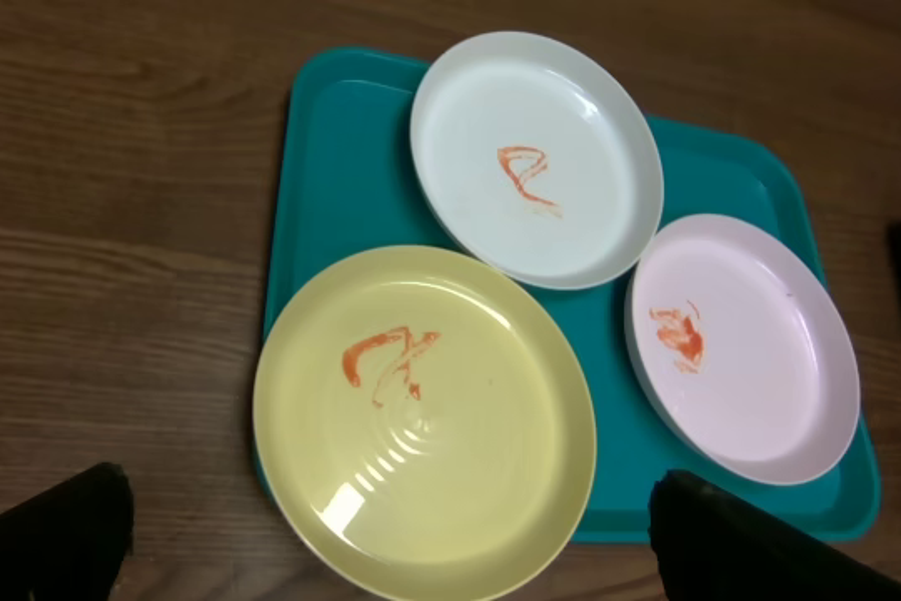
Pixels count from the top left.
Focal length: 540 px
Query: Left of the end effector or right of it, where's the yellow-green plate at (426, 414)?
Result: right
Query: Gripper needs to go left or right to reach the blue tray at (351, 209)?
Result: left
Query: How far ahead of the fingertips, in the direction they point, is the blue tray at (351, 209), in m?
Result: 0.256 meters
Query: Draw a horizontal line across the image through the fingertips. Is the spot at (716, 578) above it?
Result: no
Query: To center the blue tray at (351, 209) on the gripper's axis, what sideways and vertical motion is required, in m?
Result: 0.025 meters left / 0.024 meters down
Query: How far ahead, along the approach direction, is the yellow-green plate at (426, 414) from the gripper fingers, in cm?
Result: 16.6 centimeters
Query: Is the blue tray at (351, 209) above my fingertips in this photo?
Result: yes
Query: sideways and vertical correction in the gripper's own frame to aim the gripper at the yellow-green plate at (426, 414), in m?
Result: 0.019 meters right / 0.112 meters down
